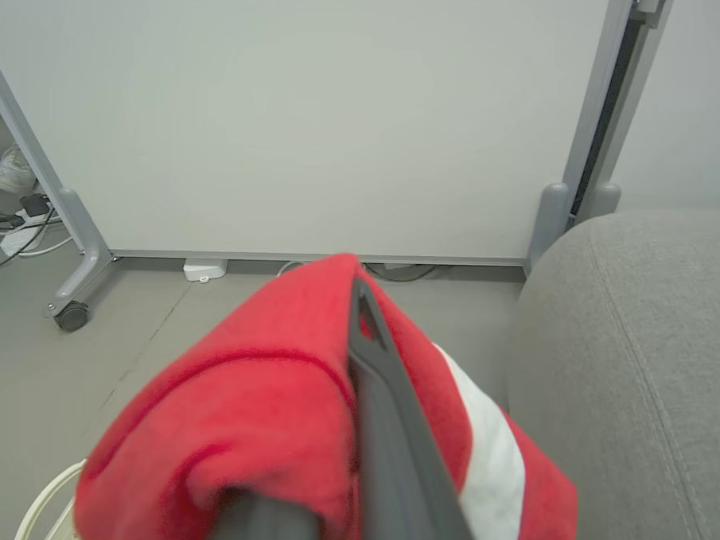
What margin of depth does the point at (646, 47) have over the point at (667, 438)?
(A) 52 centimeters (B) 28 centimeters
B
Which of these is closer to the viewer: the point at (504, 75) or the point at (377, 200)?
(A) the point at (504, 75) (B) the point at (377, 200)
A
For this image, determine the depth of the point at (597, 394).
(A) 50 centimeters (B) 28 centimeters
B
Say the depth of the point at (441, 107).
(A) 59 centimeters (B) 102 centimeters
A
